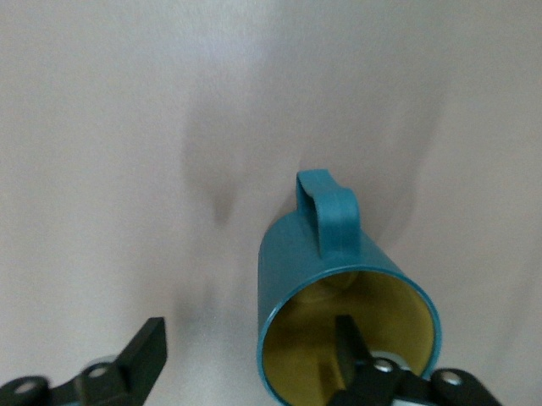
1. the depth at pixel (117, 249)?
Pixel (117, 249) sits about 214 millimeters away.
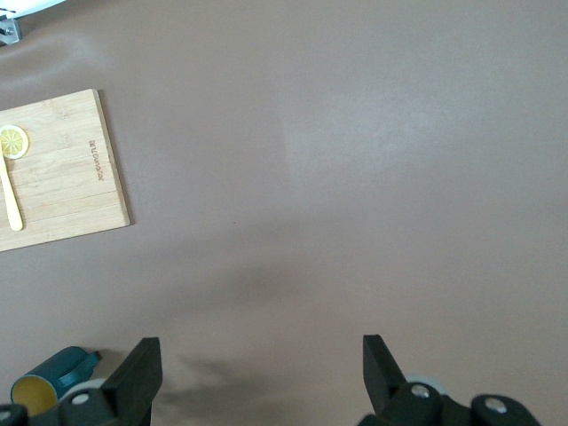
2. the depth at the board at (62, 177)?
The board at (62, 177) sits about 592 millimeters away.
